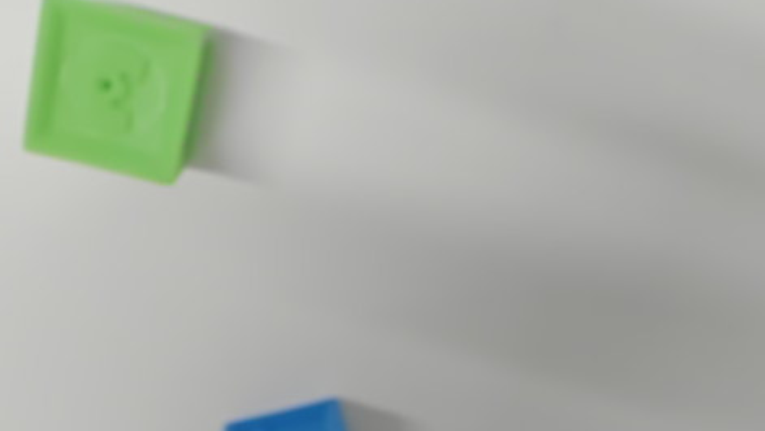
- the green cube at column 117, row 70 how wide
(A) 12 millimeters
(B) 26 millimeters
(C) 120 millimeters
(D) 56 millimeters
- (D) 56 millimeters
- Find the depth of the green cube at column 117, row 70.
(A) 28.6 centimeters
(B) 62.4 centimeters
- (A) 28.6 centimeters
